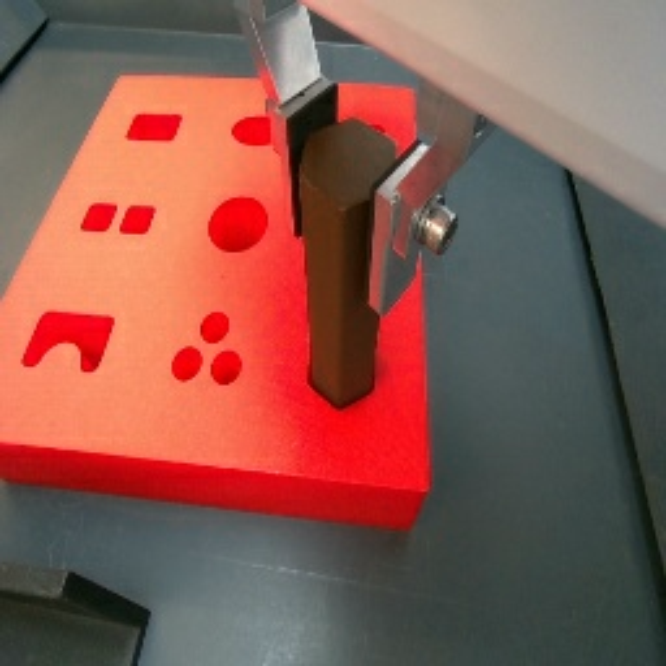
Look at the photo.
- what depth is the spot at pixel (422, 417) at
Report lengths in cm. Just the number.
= 19.5
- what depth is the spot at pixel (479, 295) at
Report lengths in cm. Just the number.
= 28.8
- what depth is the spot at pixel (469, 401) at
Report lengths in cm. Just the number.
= 25.3
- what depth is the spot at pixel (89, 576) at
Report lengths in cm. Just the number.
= 21.1
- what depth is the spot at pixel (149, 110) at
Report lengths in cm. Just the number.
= 29.8
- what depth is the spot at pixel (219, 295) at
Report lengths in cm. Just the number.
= 22.6
